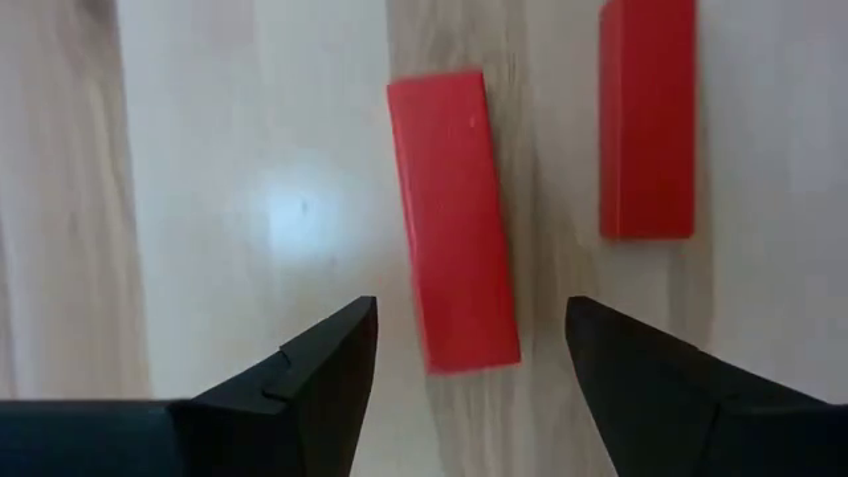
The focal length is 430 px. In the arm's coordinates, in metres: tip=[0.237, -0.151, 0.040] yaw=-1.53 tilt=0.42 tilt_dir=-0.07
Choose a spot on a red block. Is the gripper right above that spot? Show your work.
Red block: at (451, 219)
Where the gripper would land: (460, 311)
Offset right in the picture: about -0.003 m
Offset up in the picture: about 0.027 m
Picture right, in the arm's axes = (cos(yaw), sin(yaw)) = (cos(-1.53), sin(-1.53)) = (0.041, -0.999)
Picture up, in the arm's axes = (-sin(yaw), cos(yaw)) = (0.999, 0.041)
Move = offset right * picture right + offset up * picture up = -0.003 * (0.041, -0.999) + 0.027 * (0.999, 0.041) = (0.027, 0.004) m
New position = tip + move = (0.237, -0.151) + (0.027, 0.004) = (0.264, -0.147) m
Distance to move = sqrt(0.027^2 + 0.004^2) = 0.027 m
Lined up (within 0.02 m)? 0.027 >= 0.02, so no
